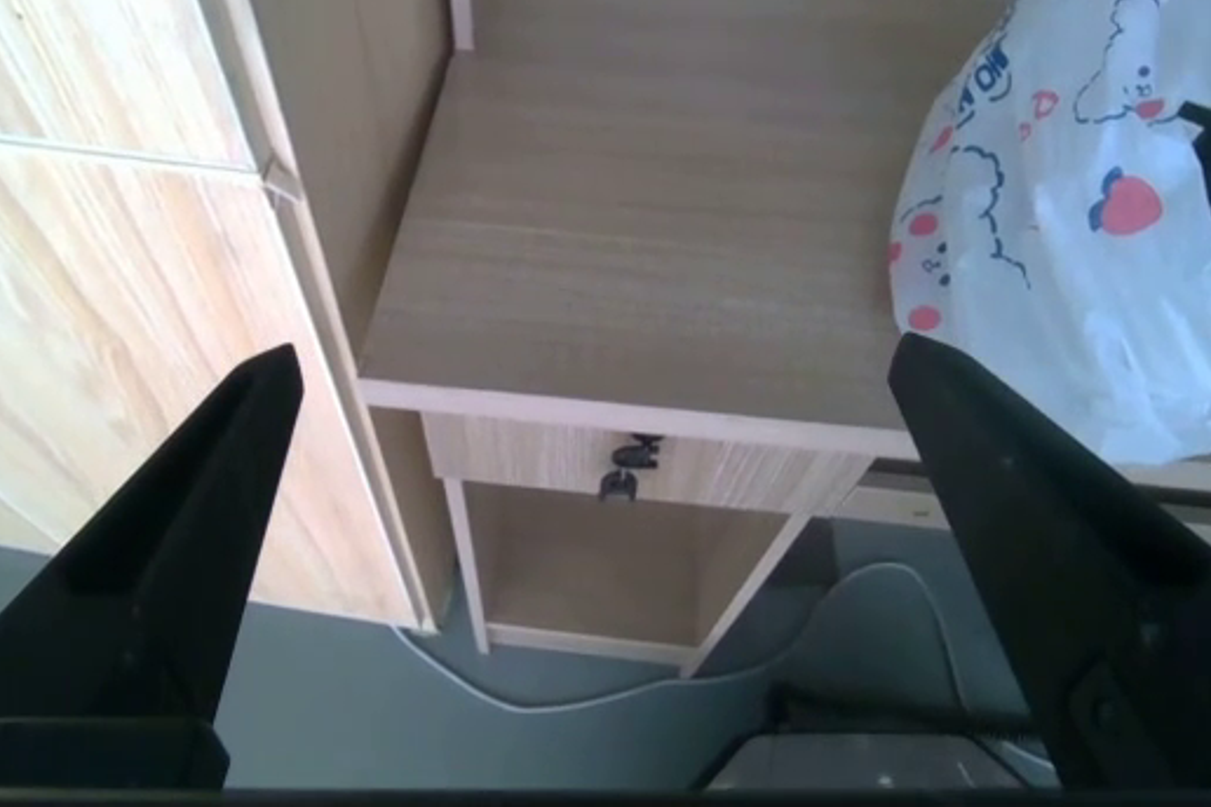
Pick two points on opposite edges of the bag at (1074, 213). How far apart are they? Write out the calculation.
Physical size ≈ 16.7 cm
Edges: (897, 213), (1209, 213)
Apparent size = 1209 - 897 = 312 px
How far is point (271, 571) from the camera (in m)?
0.921
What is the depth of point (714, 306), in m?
0.490
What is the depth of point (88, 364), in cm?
57.6
